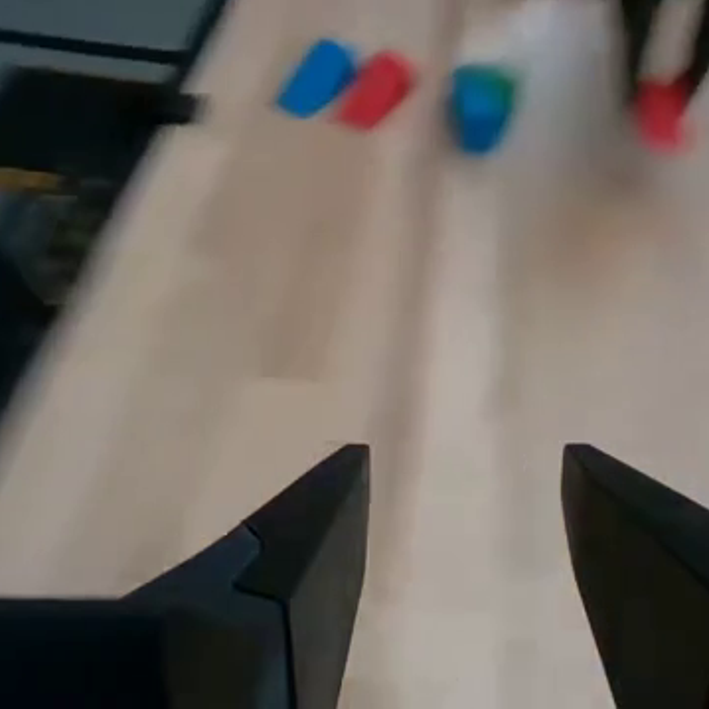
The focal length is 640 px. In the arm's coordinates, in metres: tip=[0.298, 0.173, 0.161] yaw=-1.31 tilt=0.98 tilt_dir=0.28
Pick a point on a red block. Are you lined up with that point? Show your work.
Red block: pixel (382, 87)
Going straight down, the gripper lands at: (445, 659)
Gap right in the picture ~ -0.034 m
Gap up in the picture ~ 0.355 m
Picture right, in the arm's axes = (cos(yaw), sin(yaw)) = (cos(-1.31), sin(-1.31)) = (0.258, -0.966)
Picture up, in the arm's axes = (-sin(yaw), cos(yaw)) = (0.966, 0.258)
Move = gap right * picture right + gap up * picture up = -0.034 * (0.258, -0.966) + 0.355 * (0.966, 0.258) = (0.334, 0.124) m
Goal = tip + move = (0.298, 0.173) + (0.334, 0.124) = (0.632, 0.297) m
Length of the move = sqrt(0.334**2 + 0.124**2) = 0.356 m
Lined up (within 0.02 m)? 0.356 >= 0.02, so no
